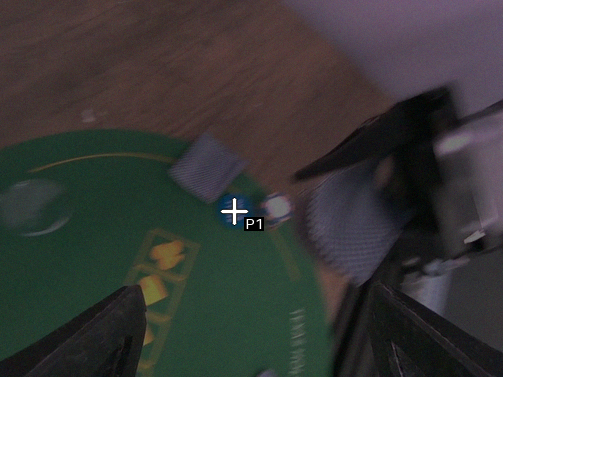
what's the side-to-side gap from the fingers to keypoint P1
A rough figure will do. left: 3 cm
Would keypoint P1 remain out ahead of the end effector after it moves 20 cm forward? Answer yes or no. yes
